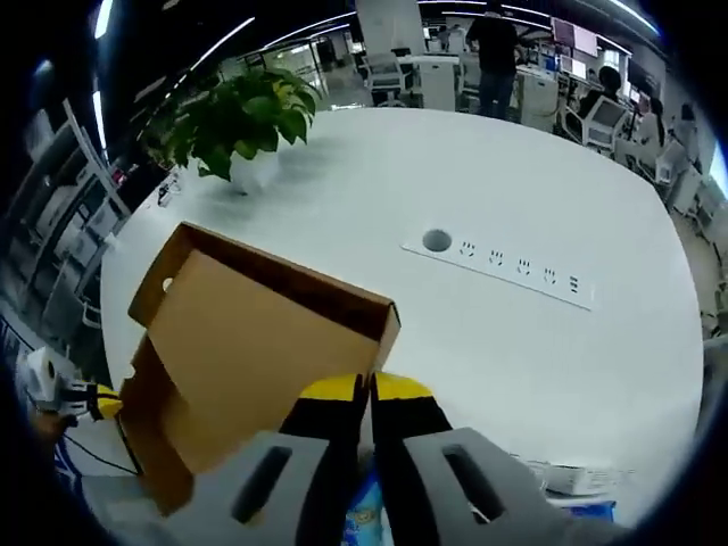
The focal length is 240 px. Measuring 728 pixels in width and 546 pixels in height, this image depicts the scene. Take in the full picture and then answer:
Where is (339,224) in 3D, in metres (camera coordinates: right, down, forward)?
(-0.041, -0.072, 0.385)

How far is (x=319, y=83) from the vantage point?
12.890 ft

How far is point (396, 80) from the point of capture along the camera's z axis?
223.8cm

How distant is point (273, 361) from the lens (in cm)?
16.1

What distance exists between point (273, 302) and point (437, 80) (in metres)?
2.921

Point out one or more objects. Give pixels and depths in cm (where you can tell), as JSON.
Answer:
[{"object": "lid", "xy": [250, 341], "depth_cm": 17.3}, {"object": "socket strip", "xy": [518, 270], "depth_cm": 27.1}, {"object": "packet", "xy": [366, 519]}]

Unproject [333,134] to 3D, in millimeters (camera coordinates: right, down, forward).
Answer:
(-94, -407, 643)

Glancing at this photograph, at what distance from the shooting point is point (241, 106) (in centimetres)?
33.3

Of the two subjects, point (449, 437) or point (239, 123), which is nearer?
point (449, 437)

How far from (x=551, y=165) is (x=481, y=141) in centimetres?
18.5

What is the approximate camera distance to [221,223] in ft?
1.576

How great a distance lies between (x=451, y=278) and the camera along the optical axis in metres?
0.287

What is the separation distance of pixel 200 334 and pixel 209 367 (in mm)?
38

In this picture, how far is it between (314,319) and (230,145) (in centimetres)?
41.3

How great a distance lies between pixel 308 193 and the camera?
46.2cm

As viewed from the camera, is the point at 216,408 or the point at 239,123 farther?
the point at 239,123

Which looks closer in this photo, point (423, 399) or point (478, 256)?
point (423, 399)

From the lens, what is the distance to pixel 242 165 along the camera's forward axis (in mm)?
451
